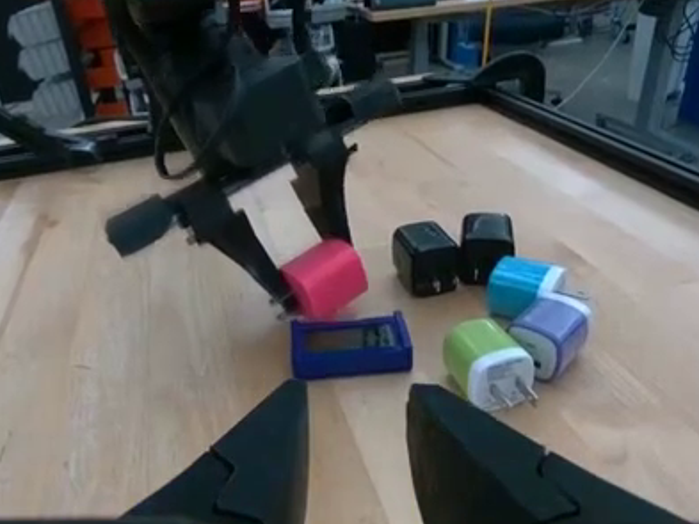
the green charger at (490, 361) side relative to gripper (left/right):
Right
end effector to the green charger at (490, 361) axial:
14 centimetres
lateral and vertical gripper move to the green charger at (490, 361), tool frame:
7 centimetres to the right / 6 centimetres down
